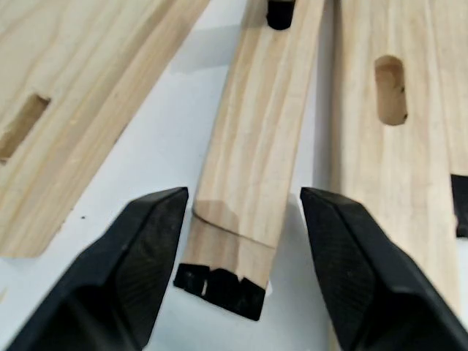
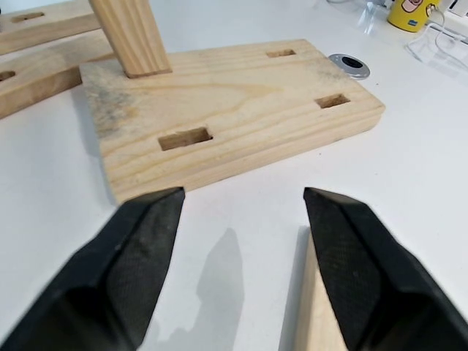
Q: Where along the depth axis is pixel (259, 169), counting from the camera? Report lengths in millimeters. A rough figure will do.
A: 175 mm
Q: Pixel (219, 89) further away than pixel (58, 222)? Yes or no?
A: Yes
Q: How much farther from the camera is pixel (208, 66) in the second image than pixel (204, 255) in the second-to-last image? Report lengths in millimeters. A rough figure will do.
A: 111 mm
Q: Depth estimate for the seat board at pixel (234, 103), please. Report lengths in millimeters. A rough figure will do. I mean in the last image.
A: 177 mm
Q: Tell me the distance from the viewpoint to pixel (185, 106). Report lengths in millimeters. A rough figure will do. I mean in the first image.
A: 133 mm
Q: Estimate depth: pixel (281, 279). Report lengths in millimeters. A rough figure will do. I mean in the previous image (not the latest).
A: 99 mm
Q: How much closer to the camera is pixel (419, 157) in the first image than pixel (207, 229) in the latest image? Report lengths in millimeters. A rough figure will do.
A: 49 mm
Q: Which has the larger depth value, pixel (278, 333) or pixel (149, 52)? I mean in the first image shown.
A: Pixel (149, 52)
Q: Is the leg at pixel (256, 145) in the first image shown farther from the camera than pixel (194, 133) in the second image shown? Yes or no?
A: No
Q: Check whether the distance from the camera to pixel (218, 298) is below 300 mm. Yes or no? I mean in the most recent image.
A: Yes
